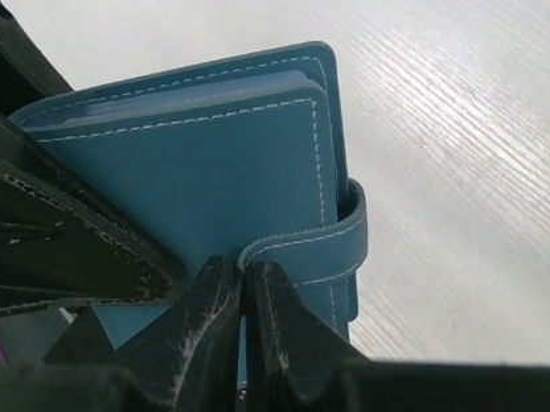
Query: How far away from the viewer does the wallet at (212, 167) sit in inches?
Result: I'd estimate 5.1 in.
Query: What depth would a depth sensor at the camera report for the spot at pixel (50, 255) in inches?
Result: About 5.3 in.
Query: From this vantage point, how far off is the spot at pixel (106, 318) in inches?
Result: Maybe 6.4 in.
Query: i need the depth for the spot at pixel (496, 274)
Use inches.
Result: 14.8 in.
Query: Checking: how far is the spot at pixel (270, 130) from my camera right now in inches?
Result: Roughly 4.9 in from the viewpoint.
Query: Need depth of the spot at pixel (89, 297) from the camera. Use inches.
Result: Roughly 5.7 in.
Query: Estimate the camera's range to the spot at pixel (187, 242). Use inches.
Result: The depth is 5.6 in.
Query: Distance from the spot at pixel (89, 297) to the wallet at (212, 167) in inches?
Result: 1.9 in
